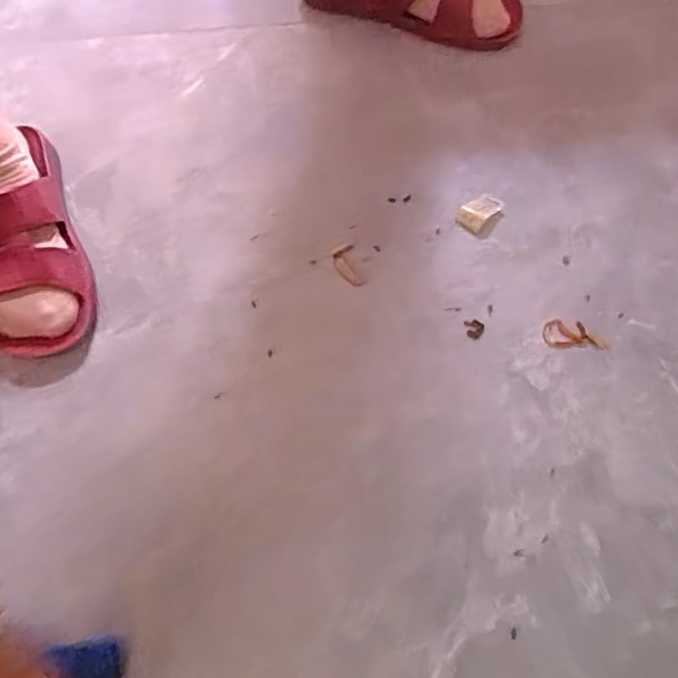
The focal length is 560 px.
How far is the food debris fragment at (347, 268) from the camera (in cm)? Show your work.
Opposite edges: (343, 245), (355, 287)
Actual span: about 3.8 cm
Span in the image = sqrt((355 - 343)^2 + (287 - 245)^2) = 44 px
Depth = focal length * actual span / span in the image = 560 * 3.8 / 44 = 48.4 cm
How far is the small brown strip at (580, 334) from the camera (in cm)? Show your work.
Opposite edges: (542, 338), (604, 340)
Actual span: about 4.9 cm
Span in the image = sqrt((604 - 542)^2 + (340 - 338)^2) = 62 px
Depth = focal length * actual span / span in the image = 560 * 4.9 / 62 = 44.3 cm
